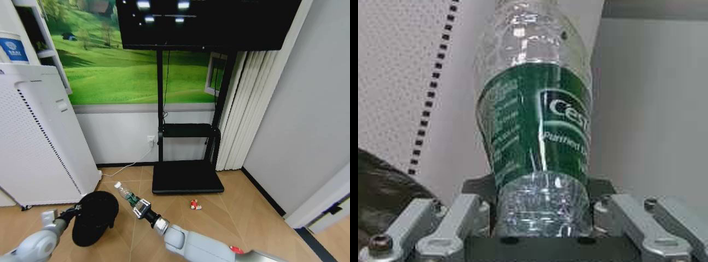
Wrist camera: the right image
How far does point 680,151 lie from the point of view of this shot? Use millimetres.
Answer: 995 mm
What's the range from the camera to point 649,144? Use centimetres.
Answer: 104.7 cm
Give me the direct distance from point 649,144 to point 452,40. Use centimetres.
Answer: 49.8 cm
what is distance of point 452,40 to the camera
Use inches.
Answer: 28.2 in
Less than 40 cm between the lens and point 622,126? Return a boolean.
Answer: false
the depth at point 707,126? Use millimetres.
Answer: 960 mm
